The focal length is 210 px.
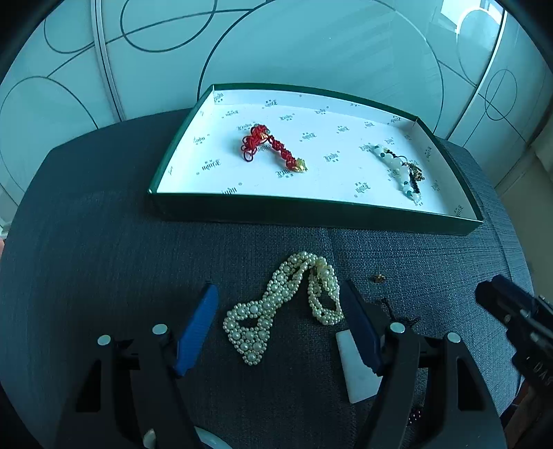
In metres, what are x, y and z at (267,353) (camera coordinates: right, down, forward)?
(-0.007, 0.075, 0.117)

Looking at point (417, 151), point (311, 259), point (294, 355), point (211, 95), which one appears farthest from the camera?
point (417, 151)

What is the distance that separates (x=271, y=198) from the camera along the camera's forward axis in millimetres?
133

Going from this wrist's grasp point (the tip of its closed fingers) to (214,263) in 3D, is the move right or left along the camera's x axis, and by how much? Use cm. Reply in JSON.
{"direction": "left", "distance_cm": 4.5}

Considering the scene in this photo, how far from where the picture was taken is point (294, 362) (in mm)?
115

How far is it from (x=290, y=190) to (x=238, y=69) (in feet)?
0.748

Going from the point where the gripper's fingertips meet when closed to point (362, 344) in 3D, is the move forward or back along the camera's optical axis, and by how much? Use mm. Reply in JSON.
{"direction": "back", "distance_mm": 56}

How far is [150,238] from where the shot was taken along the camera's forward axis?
0.147m

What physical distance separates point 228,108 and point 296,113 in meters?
0.093

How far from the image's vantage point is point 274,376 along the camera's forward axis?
0.109m

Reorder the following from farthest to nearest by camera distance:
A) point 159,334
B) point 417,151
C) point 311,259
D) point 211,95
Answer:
point 417,151 > point 211,95 > point 311,259 > point 159,334

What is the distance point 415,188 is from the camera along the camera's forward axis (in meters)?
0.204

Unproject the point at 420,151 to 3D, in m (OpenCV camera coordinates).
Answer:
(0.216, -0.124, 0.256)

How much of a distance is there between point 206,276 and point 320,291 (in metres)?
0.079

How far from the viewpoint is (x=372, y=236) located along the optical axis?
0.168 m

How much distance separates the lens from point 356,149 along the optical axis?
22.7cm

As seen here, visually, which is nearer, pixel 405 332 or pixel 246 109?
pixel 405 332

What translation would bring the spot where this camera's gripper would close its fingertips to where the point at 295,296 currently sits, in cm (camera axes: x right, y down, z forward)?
(1.1, 0.8, 0.7)

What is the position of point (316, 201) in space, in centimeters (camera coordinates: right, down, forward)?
(2.4, -2.0, 13.6)

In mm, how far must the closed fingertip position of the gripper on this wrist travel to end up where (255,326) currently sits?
29

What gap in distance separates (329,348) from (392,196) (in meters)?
0.160

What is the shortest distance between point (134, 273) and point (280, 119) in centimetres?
23.6

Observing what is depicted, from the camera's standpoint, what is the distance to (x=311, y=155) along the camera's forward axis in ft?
0.690

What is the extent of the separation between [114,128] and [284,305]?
13.91 inches

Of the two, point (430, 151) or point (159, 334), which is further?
point (430, 151)

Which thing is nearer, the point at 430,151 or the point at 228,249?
the point at 228,249

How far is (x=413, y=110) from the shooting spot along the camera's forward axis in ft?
1.019
